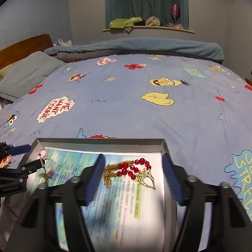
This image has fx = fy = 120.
If you measured from the camera, how much farther would the cartoon bedsheet at x=153, y=116 be than the grey tray at x=99, y=142?
=> The cartoon bedsheet at x=153, y=116 sits 7.4 centimeters further back.
What's the camera's distance to point x=68, y=138?
=> It's 21.6 centimeters away.
What distance is there between the cartoon bedsheet at x=153, y=116 and point x=142, y=42?
=> The distance is about 93.0 centimeters.
How far off is point x=64, y=100 from point x=170, y=142?
=> ~40.6 centimeters
So how far away from us is point x=170, y=142 in this picture?
=> Roughly 21.6 centimeters from the viewpoint.
Depth of point x=105, y=74 from the viewer?
=> 57.2 centimeters or so.
